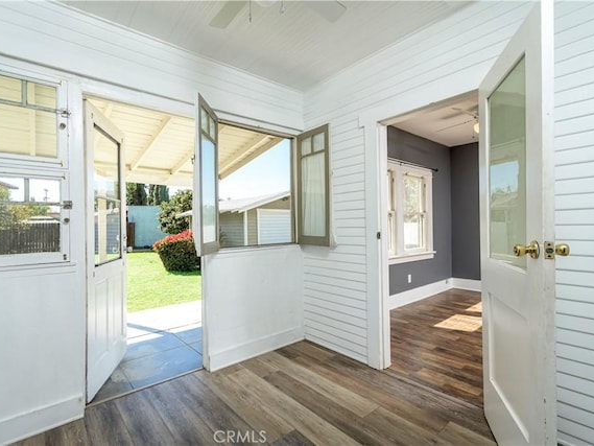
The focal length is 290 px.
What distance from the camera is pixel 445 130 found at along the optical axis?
475cm

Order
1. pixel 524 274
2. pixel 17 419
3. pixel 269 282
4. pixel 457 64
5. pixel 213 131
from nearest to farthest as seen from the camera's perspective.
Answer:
pixel 524 274, pixel 17 419, pixel 457 64, pixel 213 131, pixel 269 282

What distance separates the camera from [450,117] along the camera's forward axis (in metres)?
4.15

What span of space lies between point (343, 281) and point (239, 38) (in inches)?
94.9

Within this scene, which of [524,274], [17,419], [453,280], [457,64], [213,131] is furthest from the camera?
[453,280]

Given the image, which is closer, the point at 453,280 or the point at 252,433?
the point at 252,433

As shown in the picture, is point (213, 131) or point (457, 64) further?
point (213, 131)

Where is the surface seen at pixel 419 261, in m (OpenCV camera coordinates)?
(2.08, 0.66, 5.10)

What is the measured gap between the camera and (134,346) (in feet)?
10.3

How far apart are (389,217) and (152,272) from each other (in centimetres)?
634

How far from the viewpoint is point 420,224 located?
17.5 ft

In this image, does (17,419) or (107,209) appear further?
(107,209)

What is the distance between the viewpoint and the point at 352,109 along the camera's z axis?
2.92 m

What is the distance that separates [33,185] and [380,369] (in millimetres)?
3026

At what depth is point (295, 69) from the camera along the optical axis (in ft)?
9.66

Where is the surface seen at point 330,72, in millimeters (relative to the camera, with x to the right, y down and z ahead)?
(337, -1545, 3020)

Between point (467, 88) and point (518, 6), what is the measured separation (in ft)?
1.69

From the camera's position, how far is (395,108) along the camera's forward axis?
8.40 feet

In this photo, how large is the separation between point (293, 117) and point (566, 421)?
327 centimetres

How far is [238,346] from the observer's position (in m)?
2.83

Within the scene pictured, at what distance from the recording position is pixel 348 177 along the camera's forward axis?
2958 mm

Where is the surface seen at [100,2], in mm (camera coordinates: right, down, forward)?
(-1344, -1504, 1949)

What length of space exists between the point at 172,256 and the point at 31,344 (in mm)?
6487
